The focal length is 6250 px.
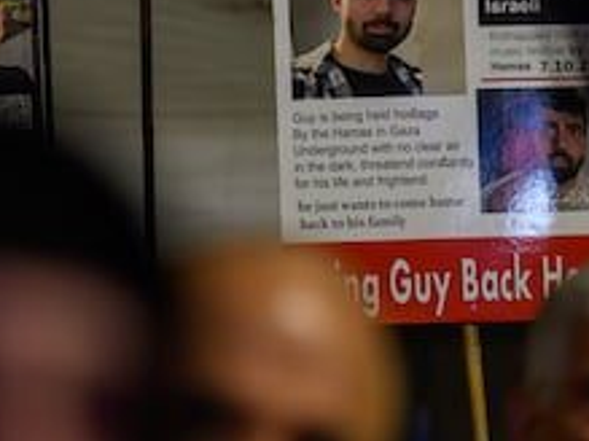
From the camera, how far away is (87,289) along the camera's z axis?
340 centimetres

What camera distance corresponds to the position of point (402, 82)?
10662 mm

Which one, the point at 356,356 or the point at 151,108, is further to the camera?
the point at 151,108

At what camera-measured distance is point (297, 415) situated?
4143 millimetres

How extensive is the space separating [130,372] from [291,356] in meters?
0.72

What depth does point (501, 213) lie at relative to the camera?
10.7 m

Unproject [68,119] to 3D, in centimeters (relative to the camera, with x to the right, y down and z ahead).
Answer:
(-41, -18, 1133)

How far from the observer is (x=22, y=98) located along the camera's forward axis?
10672 mm

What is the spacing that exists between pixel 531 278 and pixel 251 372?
6576 millimetres

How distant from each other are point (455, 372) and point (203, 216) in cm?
161

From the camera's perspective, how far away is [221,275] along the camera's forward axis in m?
3.98

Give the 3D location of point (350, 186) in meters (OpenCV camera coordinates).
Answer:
(0.10, -0.06, 10.58)

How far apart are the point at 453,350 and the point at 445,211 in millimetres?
2482

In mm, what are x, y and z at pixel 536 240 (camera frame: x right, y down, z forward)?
(412, 34, 10639)

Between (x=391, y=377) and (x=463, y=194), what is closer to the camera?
(x=391, y=377)

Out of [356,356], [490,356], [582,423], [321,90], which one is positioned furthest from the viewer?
[490,356]

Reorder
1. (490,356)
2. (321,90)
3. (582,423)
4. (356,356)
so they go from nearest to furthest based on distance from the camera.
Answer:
1. (356,356)
2. (582,423)
3. (321,90)
4. (490,356)

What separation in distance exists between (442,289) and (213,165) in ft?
4.33

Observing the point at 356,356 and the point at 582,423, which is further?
the point at 582,423

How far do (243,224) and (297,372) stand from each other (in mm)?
7468

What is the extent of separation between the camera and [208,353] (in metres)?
3.95

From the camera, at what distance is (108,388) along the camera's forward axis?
3377 mm

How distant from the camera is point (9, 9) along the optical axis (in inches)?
426
